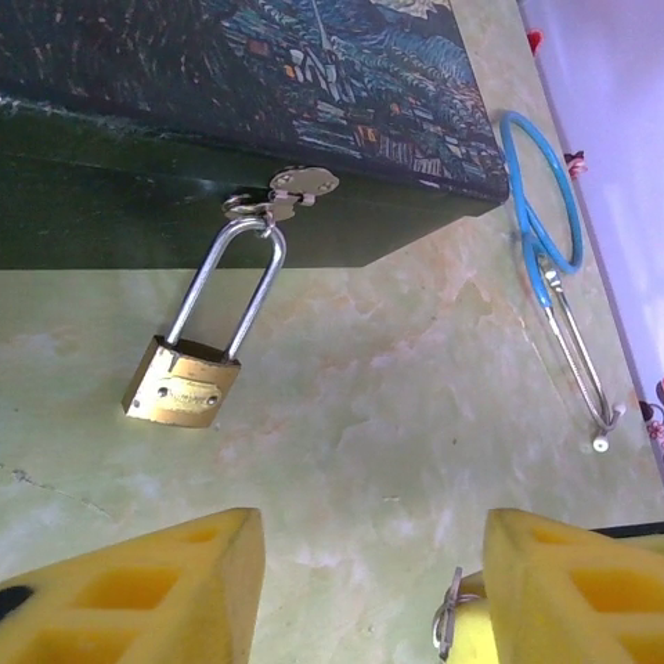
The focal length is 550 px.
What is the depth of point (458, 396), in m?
0.32
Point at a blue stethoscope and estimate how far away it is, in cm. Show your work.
Location: (542, 259)
Endpoints: (523, 116), (601, 452)
Size in pixels = sqrt((601 - 523)^2 + (452 - 116)^2) = 345 px
Physical size: about 32.1 cm
Distance from the camera = focal length * physical size / size in pixels = 550 * 32.1 / 345 = 51.2 cm
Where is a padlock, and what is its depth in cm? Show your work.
Location: (183, 379)
Endpoints: (162, 422), (265, 215)
Size in pixels = sqrt((265 - 162)^2 + (422 - 215)^2) = 231 px
Physical size: about 7.3 cm
Distance from the camera = focal length * physical size / size in pixels = 550 * 7.3 / 231 = 17.4 cm
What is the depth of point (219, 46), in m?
0.13
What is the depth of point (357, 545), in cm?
23.0
